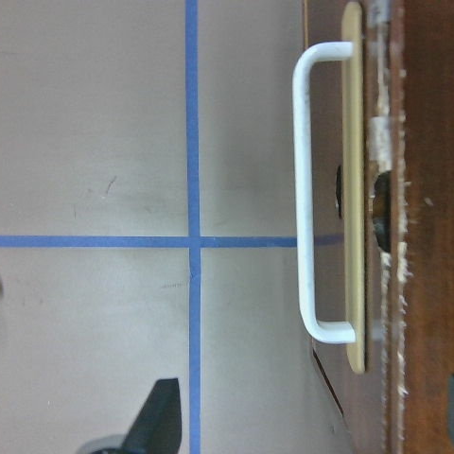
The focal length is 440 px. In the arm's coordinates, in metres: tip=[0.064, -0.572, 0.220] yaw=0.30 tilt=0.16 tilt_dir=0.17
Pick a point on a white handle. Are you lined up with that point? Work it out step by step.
White handle: pixel (325, 331)
Going straight down, the gripper lands at: (249, 256)
Offset right in the picture ~ 0.028 m
Offset up in the picture ~ -0.014 m
Picture right, in the arm's axes = (cos(yaw), sin(yaw)) = (cos(0.30), sin(0.30)) = (0.955, 0.296)
Picture up, in the arm's axes = (-sin(yaw), cos(yaw)) = (-0.296, 0.955)
Move = offset right * picture right + offset up * picture up = 0.028 * (0.955, 0.296) + (-0.014) * (-0.296, 0.955) = (0.031, -0.005) m
Target = tip + move = (0.064, -0.572) + (0.031, -0.005) = (0.095, -0.577) m
Length of the move = sqrt(0.031**2 + (-0.005)**2) = 0.031 m
Lined up (within 0.02 m)? 0.031 >= 0.02, so no
